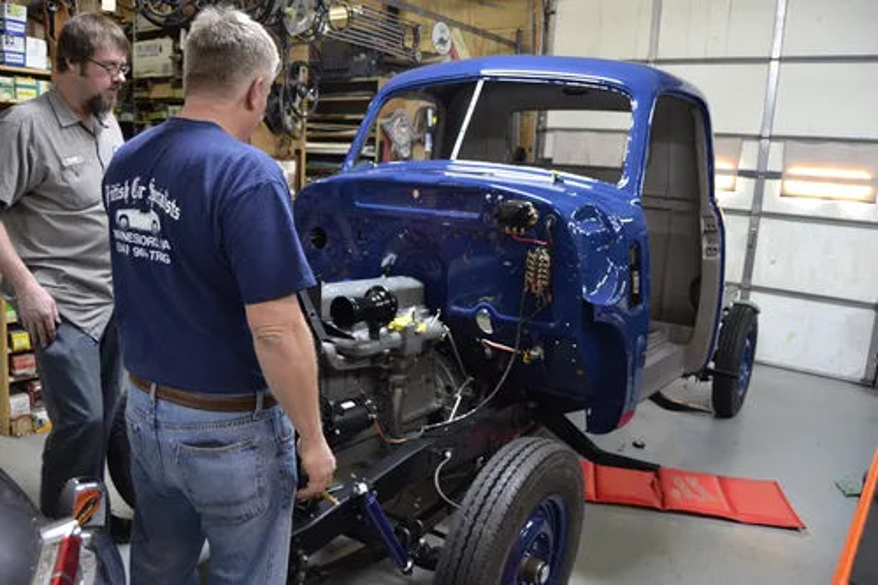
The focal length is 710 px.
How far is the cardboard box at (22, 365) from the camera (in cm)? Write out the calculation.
Endpoints: (9, 365), (36, 365)
Physical size ≈ 16.9 cm
Size in the image = 36 - 9 = 27 px
Distance from the camera = focal length · physical size / size in the image = 710 · 16.9 / 27 = 444.4 cm
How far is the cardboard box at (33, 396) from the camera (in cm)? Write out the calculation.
Endpoints: (31, 379), (39, 408)
Physical size ≈ 18.5 cm
Size in the image = √((39 - 31)² + (408 - 379)²) = 30 px
Distance from the camera = focal length · physical size / size in the image = 710 · 18.5 / 30 = 437.8 cm
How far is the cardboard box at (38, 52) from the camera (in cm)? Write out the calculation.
Endpoints: (36, 37), (36, 69)
Physical size ≈ 18.6 cm
Size in the image = 69 - 37 = 32 px
Distance from the camera = focal length · physical size / size in the image = 710 · 18.6 / 32 = 412.7 cm
